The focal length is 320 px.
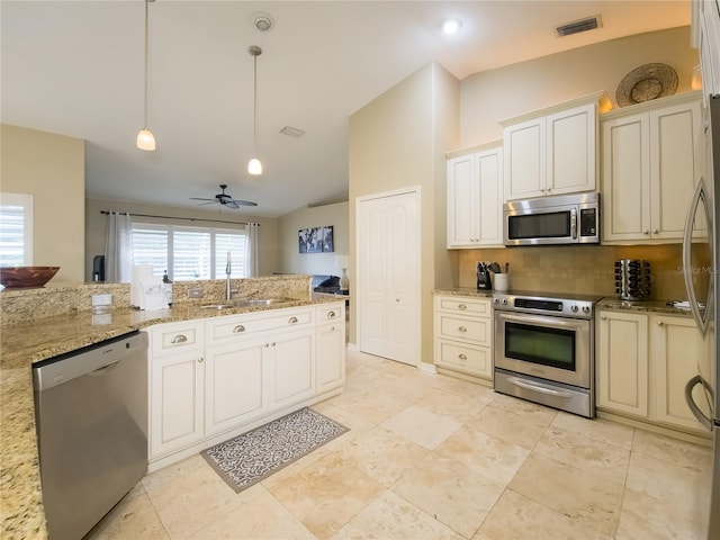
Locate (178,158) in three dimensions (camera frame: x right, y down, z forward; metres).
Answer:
(-2.91, -1.79, 5.09)

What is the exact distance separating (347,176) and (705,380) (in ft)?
20.7

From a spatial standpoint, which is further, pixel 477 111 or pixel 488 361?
pixel 477 111

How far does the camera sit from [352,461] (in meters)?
1.98

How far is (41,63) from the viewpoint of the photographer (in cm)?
300

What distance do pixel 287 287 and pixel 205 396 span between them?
1.21 m

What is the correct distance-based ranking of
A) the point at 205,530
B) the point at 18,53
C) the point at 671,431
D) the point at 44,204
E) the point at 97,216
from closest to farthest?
the point at 205,530
the point at 671,431
the point at 18,53
the point at 44,204
the point at 97,216

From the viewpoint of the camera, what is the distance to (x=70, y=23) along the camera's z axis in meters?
2.69

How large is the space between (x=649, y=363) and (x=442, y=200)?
7.48ft

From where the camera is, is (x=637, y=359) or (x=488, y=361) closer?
(x=637, y=359)

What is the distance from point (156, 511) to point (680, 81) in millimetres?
4765

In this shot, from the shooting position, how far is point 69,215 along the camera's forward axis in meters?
4.05

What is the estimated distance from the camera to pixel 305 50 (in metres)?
3.23

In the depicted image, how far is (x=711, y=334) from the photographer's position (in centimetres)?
116

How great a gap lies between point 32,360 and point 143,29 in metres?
3.11

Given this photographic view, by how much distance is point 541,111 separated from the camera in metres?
2.91

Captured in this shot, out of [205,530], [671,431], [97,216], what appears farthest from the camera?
[97,216]

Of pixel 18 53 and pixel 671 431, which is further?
pixel 18 53

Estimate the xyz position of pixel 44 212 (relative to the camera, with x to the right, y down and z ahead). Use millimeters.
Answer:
(-3863, -709, 3893)

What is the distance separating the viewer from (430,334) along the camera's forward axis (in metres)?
3.54

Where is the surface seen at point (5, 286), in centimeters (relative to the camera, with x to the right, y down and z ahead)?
(-210, 10, 188)

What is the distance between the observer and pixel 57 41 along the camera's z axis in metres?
2.82

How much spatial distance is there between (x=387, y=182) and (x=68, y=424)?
3.49 m
